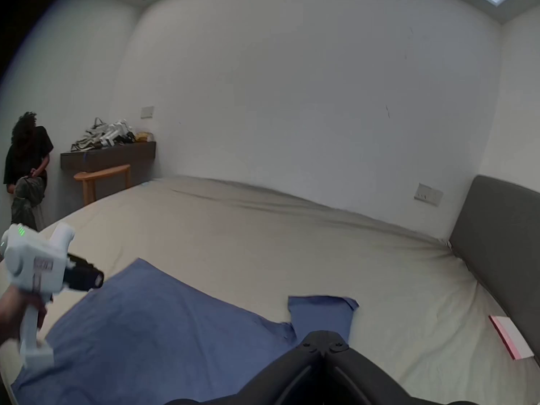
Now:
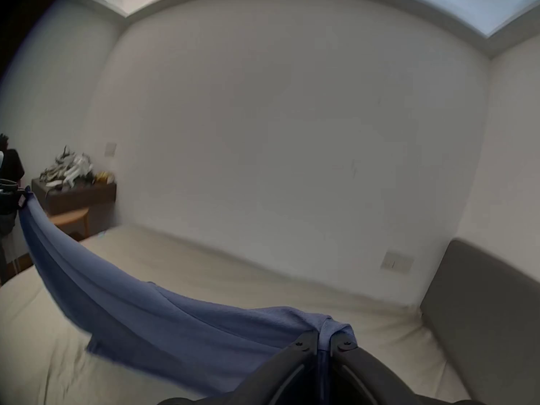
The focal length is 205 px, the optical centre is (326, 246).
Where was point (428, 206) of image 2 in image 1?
[452, 146]
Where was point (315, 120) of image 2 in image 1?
[351, 73]
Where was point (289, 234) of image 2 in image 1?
[332, 168]
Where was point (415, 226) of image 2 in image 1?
[442, 163]
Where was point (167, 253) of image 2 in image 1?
[217, 190]
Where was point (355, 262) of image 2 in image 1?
[391, 194]
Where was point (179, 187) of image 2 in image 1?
[224, 135]
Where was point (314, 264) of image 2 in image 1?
[355, 196]
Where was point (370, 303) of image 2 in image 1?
[405, 231]
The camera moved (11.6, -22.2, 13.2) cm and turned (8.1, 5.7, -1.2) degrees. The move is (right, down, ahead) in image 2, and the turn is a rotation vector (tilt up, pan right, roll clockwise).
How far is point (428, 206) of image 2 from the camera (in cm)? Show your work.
Same point in image 1: (452, 146)
Lens distortion: too large to triangulate
Depth by eye: about 99.8 cm
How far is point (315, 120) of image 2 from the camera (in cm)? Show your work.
Same point in image 1: (351, 73)
Lens distortion: too large to triangulate
Depth by eye: about 88.4 cm
